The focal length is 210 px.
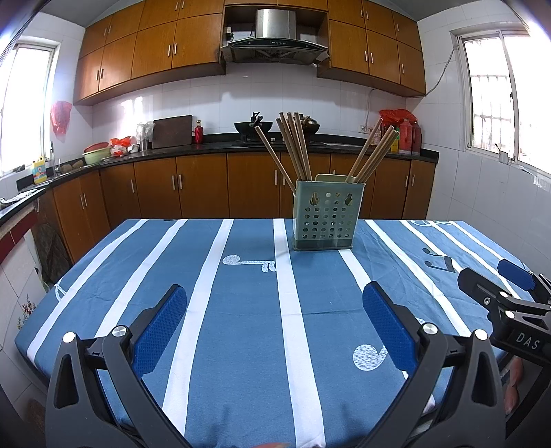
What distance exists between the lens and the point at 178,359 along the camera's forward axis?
0.19 m

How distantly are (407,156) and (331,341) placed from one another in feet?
6.10

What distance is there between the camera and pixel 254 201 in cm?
155.3

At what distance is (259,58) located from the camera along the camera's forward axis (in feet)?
4.82

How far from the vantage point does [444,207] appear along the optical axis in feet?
5.04

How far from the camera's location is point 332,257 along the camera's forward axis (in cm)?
39.7

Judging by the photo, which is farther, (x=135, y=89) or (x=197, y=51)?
(x=135, y=89)

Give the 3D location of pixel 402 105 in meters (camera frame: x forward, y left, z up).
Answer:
(1.844, -1.467, 1.357)

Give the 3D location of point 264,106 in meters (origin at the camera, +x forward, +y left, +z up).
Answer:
(1.773, 0.098, 1.095)

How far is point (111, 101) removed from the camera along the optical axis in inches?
58.77

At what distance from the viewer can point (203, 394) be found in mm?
151

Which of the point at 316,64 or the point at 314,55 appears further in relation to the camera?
the point at 316,64

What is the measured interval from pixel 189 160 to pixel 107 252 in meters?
1.15

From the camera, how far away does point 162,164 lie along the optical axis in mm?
1352

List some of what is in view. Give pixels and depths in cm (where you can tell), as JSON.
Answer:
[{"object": "blue tablecloth", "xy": [241, 310], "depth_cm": 27.1}, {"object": "pale green perforated utensil holder", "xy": [326, 216], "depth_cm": 39.7}, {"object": "wok", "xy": [250, 125]}]

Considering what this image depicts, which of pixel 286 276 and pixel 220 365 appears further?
pixel 286 276

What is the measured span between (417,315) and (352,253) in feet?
0.63

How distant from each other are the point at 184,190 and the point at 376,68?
195.1cm
